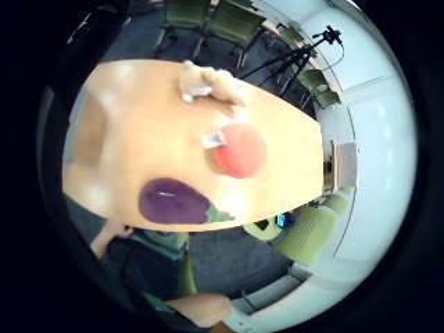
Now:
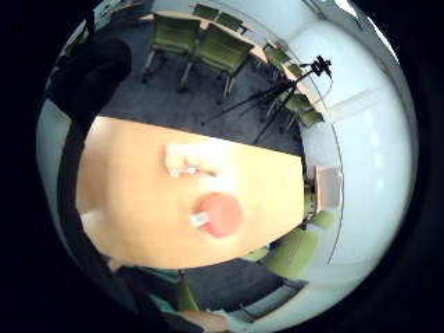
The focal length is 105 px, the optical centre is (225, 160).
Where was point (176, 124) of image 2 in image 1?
hidden
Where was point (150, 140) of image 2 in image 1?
[166, 72]
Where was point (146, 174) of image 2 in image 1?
[157, 99]
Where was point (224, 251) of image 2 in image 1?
[239, 207]
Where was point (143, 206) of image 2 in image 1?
[147, 132]
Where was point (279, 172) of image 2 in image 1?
[299, 128]
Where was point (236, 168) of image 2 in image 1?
[255, 108]
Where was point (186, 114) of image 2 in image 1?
hidden
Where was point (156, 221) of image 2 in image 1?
[159, 151]
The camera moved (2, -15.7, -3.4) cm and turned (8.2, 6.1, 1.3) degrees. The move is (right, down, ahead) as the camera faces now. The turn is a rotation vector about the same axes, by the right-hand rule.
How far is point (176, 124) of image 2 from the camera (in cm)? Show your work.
Match in image 1: hidden, so can't triangulate
Depth ≈ 102.3 cm
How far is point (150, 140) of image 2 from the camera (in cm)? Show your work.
Match in image 1: (166, 72)
Lens distortion: too large to triangulate
Depth ≈ 26.0 cm
